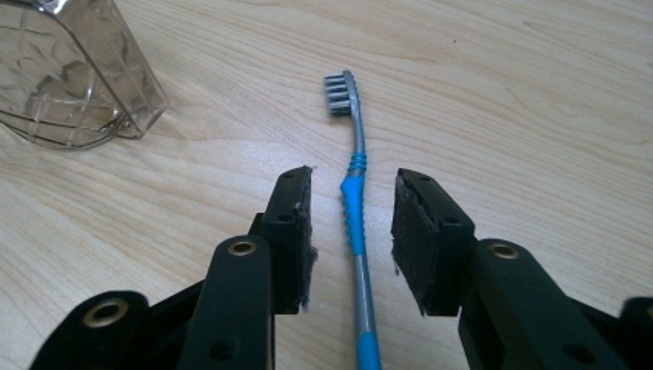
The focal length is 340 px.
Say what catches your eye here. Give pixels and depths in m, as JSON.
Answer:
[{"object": "light wooden table", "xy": [539, 99], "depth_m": 0.193}]

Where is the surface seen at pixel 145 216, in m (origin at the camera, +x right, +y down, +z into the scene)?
(-0.087, 0.015, 0.161)

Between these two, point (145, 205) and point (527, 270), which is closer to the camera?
point (527, 270)

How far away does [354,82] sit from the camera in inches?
7.19

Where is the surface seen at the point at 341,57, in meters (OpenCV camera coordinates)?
(0.009, -0.078, 0.207)

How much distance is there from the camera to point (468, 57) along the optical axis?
0.207 metres

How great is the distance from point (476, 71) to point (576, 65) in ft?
0.209

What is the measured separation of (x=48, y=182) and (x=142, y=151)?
47 mm

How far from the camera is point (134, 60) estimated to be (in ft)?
0.442

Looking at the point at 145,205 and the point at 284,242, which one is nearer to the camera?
the point at 284,242

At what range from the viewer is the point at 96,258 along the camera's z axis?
0.152 meters

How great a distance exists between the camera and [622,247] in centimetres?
15.4

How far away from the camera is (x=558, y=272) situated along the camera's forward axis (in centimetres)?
14.9

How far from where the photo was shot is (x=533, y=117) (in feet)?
0.614

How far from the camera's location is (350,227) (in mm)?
148

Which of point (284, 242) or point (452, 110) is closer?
point (284, 242)

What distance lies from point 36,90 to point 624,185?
0.903 feet

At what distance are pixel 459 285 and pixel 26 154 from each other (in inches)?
8.56
